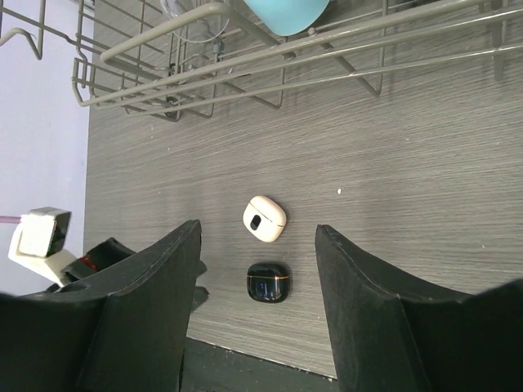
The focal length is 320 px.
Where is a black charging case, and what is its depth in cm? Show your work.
Location: (267, 278)
Endpoints: (268, 263), (268, 302)
Size in the image = 302 - 263 = 39 px
Actual size ≈ 4.2 cm
Depth = focal length × actual size / size in the image = 320 × 4.2 / 39 = 34.5 cm
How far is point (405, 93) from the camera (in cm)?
29.9
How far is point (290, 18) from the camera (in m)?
0.309
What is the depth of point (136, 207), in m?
0.559
